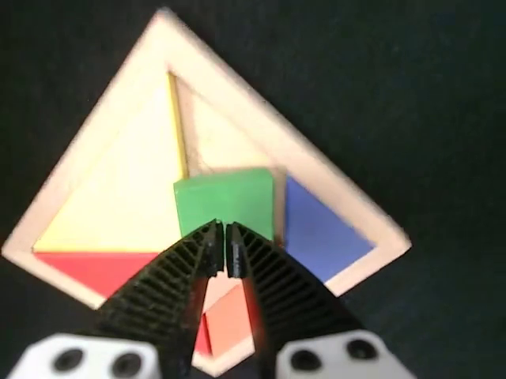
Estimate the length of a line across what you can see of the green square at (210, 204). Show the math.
Real size ≈ 3.3 cm
Endpoints: (176, 204), (273, 204)
Size in pixels = 273 - 176 = 97 px
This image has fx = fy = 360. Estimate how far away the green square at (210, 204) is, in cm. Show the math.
Distance from the camera = focal length × real size / size in pixels = 360 × 3.3 / 97 = 12.2 cm
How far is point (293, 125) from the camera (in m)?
0.126
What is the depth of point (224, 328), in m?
0.173
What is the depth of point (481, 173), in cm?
13.3
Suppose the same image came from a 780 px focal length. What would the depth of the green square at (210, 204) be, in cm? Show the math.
Distance from the camera = focal length × real size / size in pixels = 780 × 3.3 / 97 = 26.5 cm
